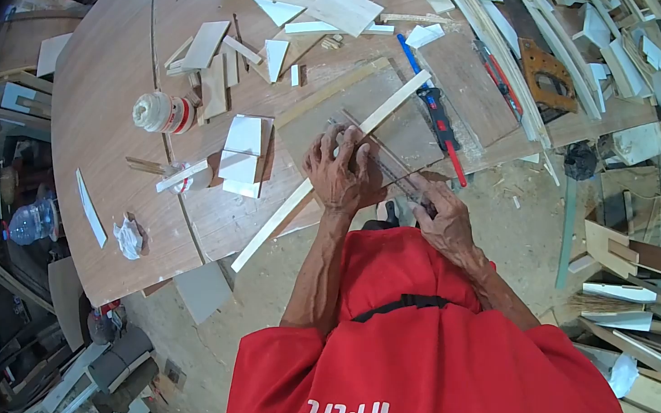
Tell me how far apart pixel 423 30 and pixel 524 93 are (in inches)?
8.66

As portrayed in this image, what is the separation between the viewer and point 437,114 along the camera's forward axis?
1.465 ft

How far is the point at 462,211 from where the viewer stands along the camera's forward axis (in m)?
0.395

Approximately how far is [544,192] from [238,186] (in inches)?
54.22

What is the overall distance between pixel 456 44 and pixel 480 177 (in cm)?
89.8

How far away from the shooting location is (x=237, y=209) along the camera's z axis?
557 mm

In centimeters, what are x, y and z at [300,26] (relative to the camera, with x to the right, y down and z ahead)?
(-7.0, -34.1, 44.9)

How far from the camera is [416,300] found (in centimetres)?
34.4

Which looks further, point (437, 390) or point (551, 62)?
point (551, 62)

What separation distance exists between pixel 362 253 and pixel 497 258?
105.2cm

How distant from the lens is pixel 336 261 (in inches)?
16.58

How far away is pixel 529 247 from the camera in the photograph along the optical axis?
114.6 centimetres

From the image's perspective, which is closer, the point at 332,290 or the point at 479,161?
the point at 332,290

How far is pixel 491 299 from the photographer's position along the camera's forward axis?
1.141 ft

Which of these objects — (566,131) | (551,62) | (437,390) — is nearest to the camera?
(437,390)

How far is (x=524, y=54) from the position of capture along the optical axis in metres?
0.366

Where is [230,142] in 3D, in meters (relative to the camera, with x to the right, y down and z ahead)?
(-0.198, -0.125, 0.511)

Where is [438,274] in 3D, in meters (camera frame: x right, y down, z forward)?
(0.160, 0.102, 0.386)

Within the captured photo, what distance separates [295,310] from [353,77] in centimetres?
39.8

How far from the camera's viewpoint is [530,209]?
1.131m

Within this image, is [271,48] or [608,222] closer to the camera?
[271,48]

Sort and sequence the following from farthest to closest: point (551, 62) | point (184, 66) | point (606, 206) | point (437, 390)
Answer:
point (606, 206) → point (184, 66) → point (551, 62) → point (437, 390)

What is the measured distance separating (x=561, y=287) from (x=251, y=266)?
176.2 centimetres
